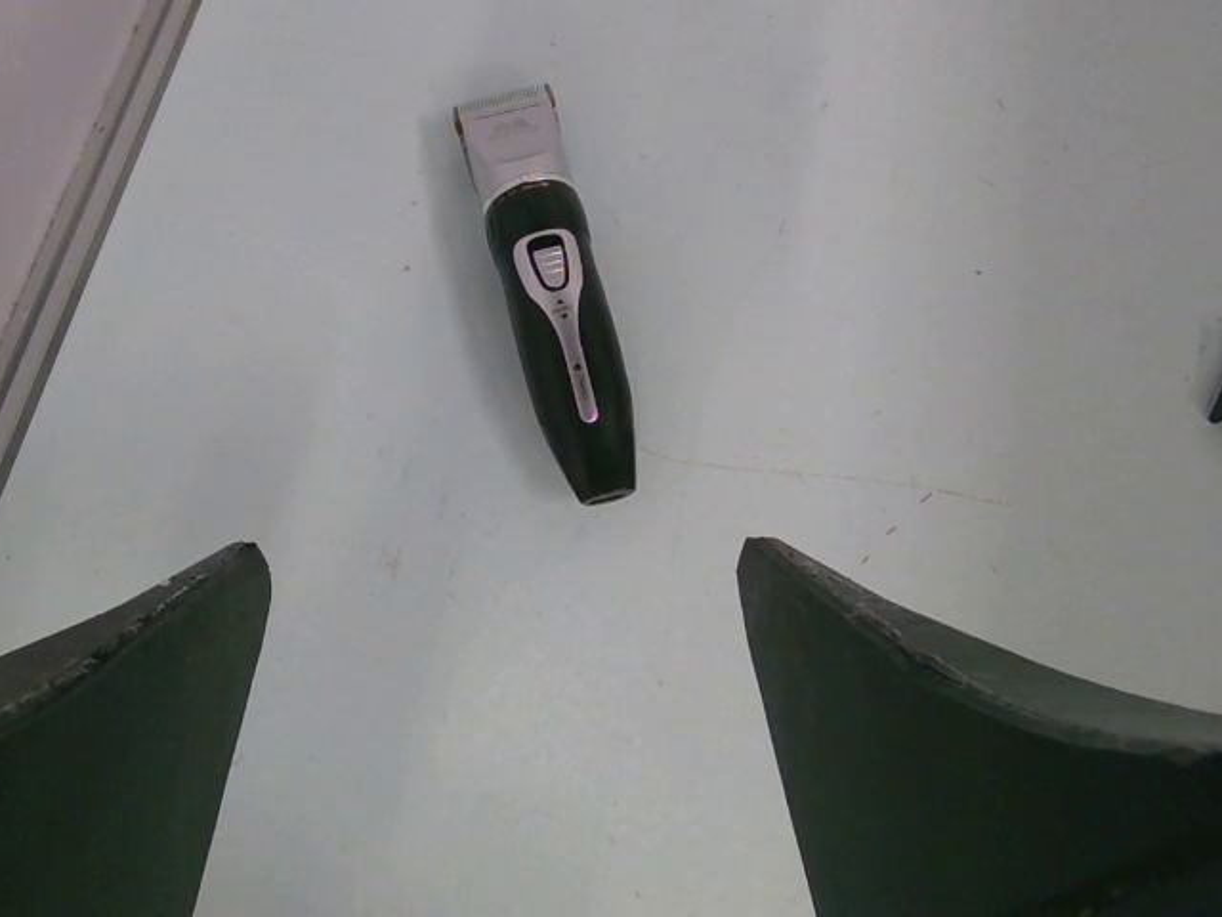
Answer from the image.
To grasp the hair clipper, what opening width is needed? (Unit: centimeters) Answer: 3.6 cm
